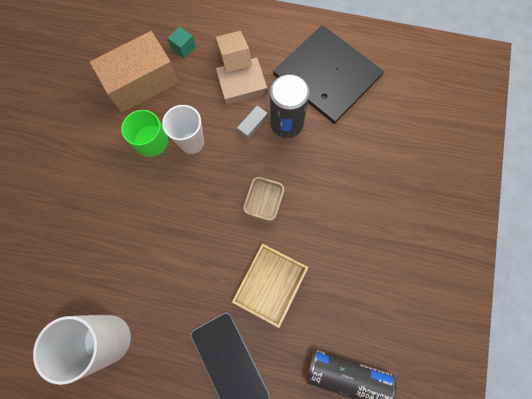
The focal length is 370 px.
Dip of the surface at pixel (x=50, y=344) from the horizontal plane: 89 deg
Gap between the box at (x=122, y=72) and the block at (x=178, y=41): 23 millimetres
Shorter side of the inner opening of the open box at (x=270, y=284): 82 millimetres
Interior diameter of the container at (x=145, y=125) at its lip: 66 millimetres
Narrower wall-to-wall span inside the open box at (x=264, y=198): 55 millimetres
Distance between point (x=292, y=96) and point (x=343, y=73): 194 millimetres
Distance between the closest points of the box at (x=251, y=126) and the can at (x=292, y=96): 8 millimetres
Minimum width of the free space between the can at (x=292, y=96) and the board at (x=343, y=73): 30 millimetres
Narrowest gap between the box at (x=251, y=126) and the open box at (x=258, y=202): 88 millimetres
